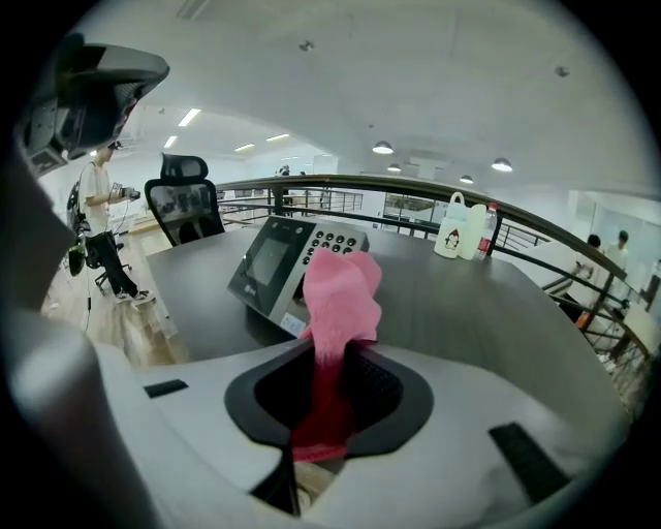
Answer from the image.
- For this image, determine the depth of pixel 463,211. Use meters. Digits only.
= 0.40
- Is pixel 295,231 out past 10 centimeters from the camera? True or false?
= true
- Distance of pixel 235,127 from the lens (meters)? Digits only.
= 3.61
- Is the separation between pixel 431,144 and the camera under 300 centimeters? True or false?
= false
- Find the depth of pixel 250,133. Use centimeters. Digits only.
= 414
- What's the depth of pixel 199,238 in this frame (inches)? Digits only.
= 29
